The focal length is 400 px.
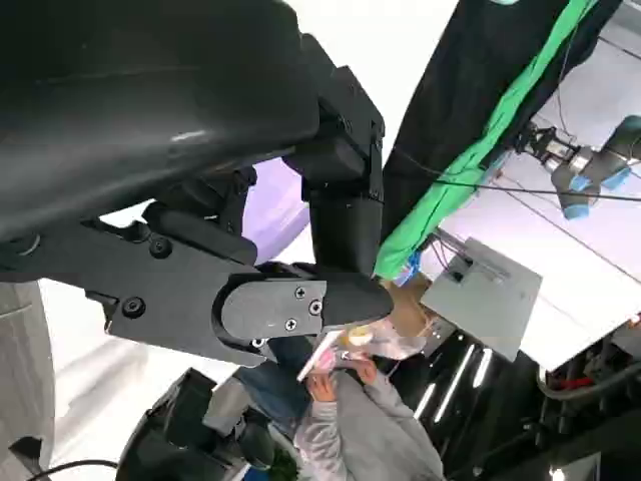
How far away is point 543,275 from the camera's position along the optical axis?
2141 millimetres

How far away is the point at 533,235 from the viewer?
2.102 meters

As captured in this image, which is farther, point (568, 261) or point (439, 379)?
point (439, 379)

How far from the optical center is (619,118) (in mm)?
1680

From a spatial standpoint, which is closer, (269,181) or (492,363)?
(269,181)

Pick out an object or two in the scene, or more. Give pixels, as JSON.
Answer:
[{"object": "person", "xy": [365, 431]}]

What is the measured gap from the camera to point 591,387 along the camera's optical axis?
331.1cm

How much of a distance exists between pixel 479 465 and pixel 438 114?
382.4 centimetres

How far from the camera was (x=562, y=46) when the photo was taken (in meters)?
0.829

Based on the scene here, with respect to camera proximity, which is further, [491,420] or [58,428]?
[491,420]

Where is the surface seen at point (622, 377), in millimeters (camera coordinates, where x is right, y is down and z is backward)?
(2337, 1070, -3071)

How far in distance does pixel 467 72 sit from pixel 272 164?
0.551m

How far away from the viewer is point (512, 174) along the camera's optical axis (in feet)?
6.728

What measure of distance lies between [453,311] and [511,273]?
14.68 inches

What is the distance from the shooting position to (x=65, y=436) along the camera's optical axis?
361mm

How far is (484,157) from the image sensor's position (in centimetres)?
108.4

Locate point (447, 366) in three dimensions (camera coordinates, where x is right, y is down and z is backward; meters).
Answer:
(1.520, 1.562, -4.929)

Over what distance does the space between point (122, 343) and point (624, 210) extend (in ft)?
7.203
